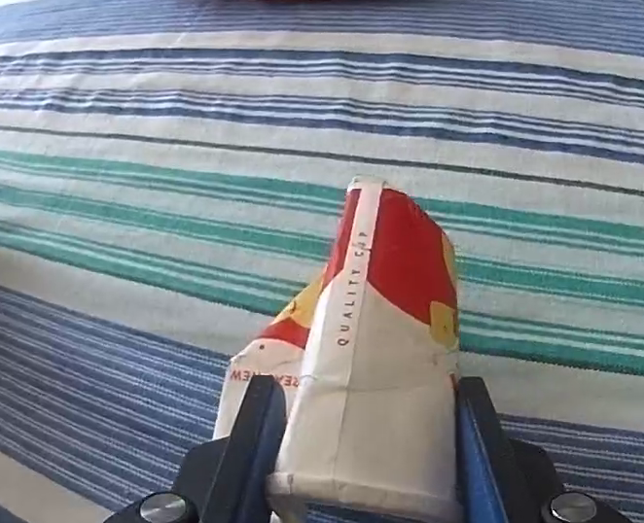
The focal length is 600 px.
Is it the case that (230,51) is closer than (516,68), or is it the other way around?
(516,68)

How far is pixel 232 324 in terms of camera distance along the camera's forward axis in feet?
0.552

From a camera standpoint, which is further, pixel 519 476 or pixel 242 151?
pixel 242 151

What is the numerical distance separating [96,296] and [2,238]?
2.49 inches

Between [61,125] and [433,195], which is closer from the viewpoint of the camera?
[433,195]

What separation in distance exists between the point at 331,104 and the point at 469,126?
52 mm

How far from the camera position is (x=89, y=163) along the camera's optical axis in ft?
0.742

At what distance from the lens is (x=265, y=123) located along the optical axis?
8.55 inches

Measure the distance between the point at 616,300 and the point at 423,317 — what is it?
6.6 cm

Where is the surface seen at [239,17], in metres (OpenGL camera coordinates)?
(-0.040, 0.116, -0.269)

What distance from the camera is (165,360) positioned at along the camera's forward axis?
166 mm

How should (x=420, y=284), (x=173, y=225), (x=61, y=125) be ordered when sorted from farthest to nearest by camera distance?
(x=61, y=125) > (x=173, y=225) > (x=420, y=284)

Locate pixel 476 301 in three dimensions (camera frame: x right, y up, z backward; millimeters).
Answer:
(41, -11, -156)

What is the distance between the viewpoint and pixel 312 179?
0.195m

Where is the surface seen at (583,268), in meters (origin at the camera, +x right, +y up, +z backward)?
(0.072, -0.002, -0.155)

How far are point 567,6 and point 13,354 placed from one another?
25.7 centimetres

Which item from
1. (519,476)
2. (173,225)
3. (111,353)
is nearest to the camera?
(519,476)

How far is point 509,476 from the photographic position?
0.083m

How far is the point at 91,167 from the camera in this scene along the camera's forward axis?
0.738 ft

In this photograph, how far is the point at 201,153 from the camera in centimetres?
21.5

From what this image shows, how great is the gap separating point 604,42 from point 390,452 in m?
0.194

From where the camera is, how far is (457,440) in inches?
4.09
